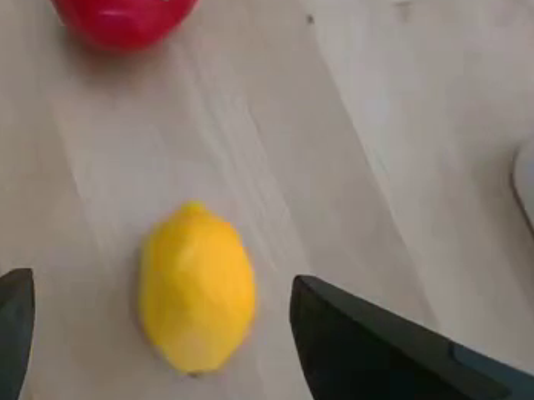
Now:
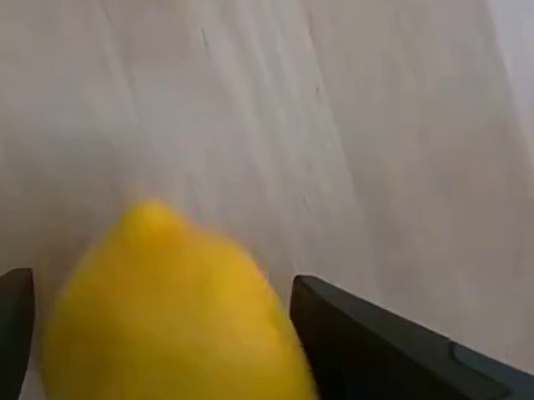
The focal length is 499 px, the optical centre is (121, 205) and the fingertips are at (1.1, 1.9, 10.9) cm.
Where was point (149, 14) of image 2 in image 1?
[176, 122]
